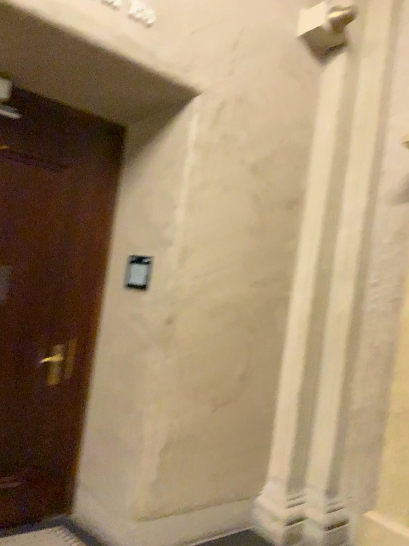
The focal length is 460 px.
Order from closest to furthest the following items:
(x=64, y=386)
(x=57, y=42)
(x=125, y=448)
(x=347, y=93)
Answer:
1. (x=57, y=42)
2. (x=125, y=448)
3. (x=64, y=386)
4. (x=347, y=93)

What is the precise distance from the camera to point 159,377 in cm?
262

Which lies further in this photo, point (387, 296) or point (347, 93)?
point (347, 93)

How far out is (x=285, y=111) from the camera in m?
3.13

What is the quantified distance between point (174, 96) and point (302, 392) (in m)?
2.12

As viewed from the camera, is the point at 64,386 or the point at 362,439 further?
the point at 362,439

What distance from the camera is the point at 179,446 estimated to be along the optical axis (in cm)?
273

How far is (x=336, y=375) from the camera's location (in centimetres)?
316

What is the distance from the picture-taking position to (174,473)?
8.95ft

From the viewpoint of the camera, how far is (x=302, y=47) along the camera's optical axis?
3.20m

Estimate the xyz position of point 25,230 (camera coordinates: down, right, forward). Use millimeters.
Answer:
(-238, -1041, 2648)

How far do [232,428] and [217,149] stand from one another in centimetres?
179

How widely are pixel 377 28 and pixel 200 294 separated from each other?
2.34 meters

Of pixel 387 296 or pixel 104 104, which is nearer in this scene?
pixel 104 104

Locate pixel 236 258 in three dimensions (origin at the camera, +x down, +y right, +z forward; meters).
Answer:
(-0.09, 0.20, 2.94)

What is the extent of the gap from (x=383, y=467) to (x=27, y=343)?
224 centimetres

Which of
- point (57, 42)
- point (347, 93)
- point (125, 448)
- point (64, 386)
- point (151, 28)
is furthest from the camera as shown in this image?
point (347, 93)

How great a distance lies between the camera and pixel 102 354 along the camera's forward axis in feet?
9.49

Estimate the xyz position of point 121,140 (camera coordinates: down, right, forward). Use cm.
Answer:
(-86, -56, 303)

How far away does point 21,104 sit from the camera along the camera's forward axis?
2.61m

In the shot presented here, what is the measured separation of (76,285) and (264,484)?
185cm

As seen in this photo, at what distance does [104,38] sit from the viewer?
2.28m

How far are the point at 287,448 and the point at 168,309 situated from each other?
4.42 ft
